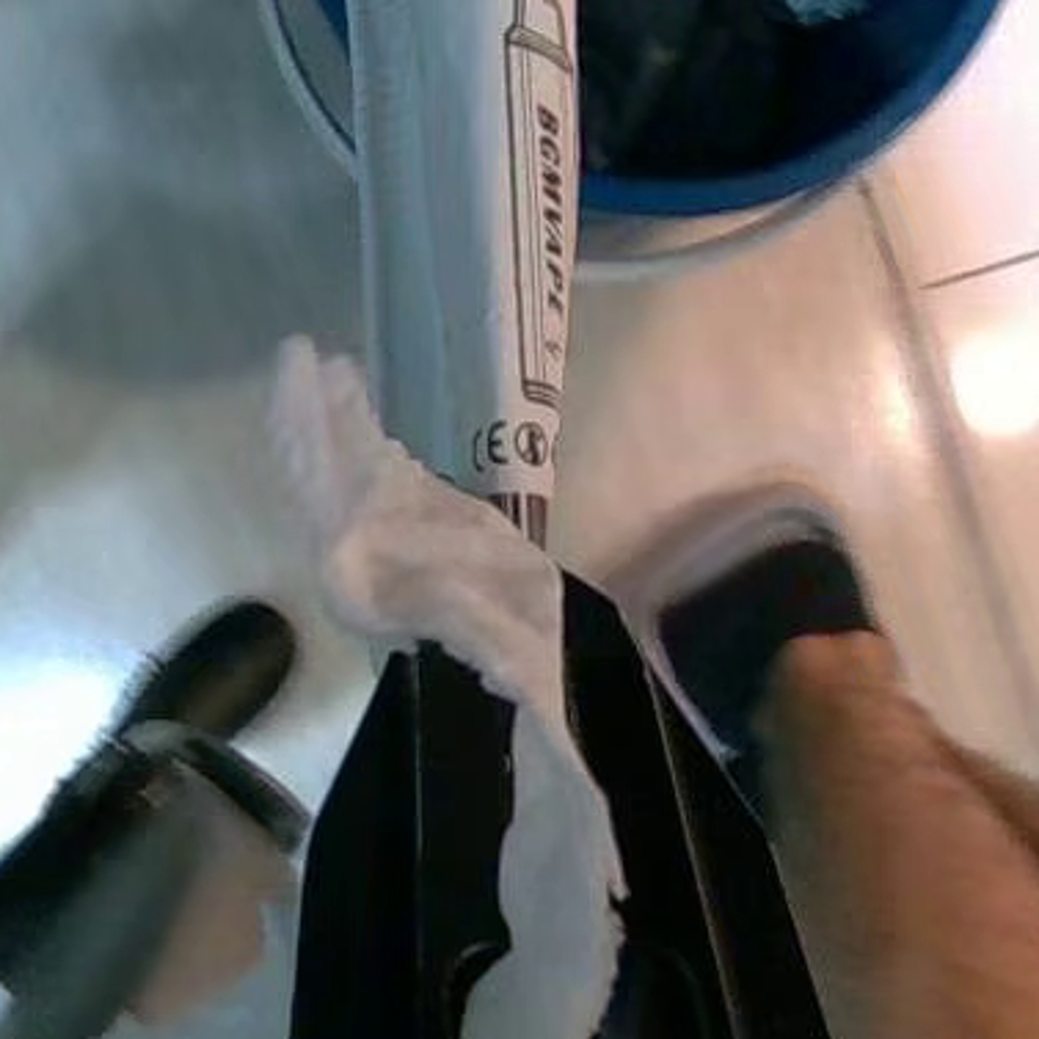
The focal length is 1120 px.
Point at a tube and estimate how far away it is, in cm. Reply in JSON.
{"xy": [453, 103], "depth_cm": 13.1}
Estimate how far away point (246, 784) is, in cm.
33.0
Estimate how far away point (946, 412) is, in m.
0.69
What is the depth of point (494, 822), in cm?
7.5
